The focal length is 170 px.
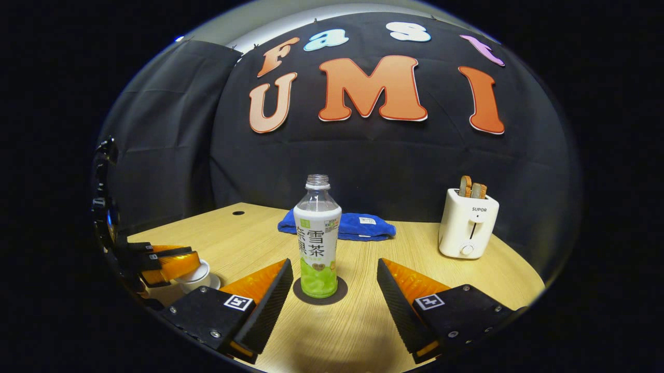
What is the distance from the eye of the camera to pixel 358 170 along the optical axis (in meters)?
0.49

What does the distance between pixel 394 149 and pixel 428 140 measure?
0.10 m

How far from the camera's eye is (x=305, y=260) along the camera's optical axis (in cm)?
18.2

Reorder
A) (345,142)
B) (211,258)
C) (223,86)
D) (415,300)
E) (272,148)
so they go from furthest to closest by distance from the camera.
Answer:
(223,86) > (272,148) > (345,142) > (211,258) > (415,300)

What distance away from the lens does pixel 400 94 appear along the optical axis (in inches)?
14.55

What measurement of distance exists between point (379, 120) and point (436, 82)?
0.24 meters

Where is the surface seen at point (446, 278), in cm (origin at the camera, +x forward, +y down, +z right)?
(20.3, 17.5, 19.9)

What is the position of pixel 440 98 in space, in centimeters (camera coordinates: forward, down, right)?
(32.3, -29.7, 30.1)

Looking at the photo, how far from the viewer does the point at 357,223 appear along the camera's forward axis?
0.43m

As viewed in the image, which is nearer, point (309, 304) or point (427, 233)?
point (309, 304)

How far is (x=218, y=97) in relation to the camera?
708mm

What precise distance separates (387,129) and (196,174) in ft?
3.26

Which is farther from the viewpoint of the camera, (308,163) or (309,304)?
(308,163)

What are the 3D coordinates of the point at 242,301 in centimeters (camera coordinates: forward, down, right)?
(6.1, 6.9, -5.0)

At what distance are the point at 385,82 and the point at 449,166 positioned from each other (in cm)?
33.4

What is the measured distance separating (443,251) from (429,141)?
318mm

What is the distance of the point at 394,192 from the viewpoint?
0.47 meters

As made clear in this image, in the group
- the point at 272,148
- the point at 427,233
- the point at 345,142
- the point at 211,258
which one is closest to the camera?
the point at 211,258

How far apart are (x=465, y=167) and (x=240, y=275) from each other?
596 millimetres

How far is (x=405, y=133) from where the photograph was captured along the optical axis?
401mm

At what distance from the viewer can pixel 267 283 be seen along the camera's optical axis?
9.3 cm

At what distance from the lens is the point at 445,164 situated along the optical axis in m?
0.38

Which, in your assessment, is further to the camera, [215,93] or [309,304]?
[215,93]
